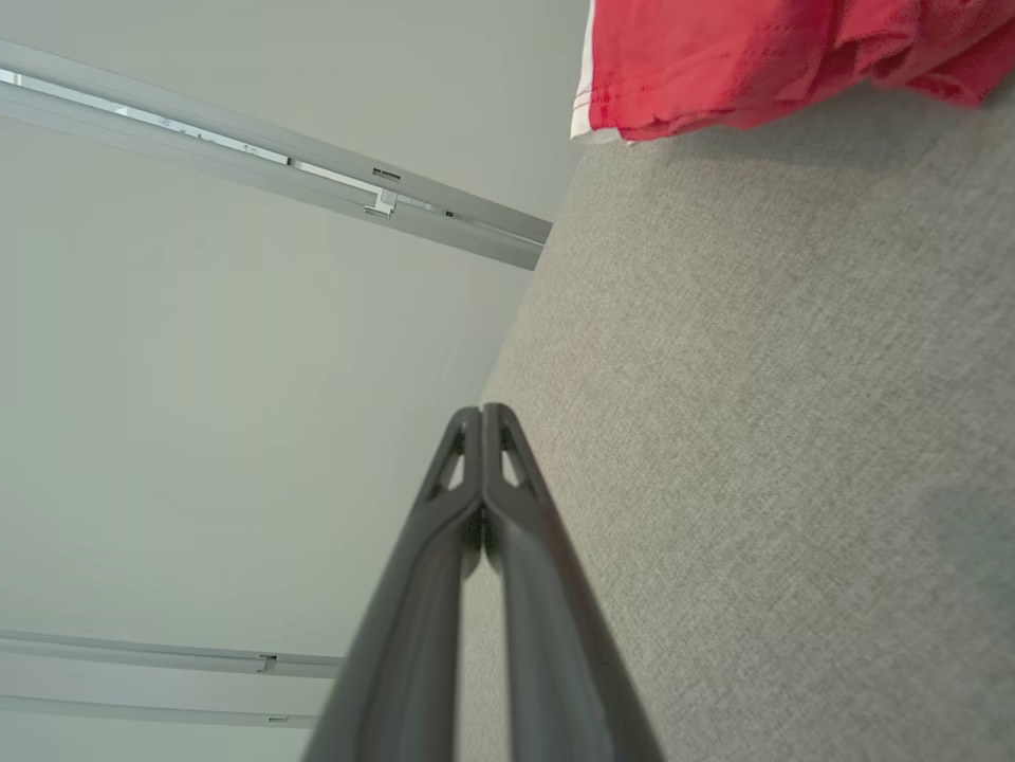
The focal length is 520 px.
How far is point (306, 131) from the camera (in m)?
0.631
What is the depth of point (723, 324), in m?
0.194
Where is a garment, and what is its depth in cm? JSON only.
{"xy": [740, 53], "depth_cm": 12.6}
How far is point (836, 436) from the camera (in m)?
0.145
